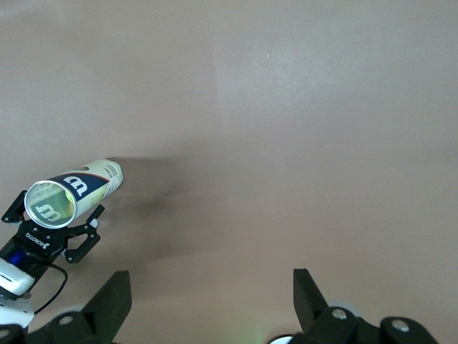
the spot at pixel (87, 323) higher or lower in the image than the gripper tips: Lower
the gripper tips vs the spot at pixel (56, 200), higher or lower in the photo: Lower
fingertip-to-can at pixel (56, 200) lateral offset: Left by 10.9 inches
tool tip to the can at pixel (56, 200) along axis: 11.7 inches
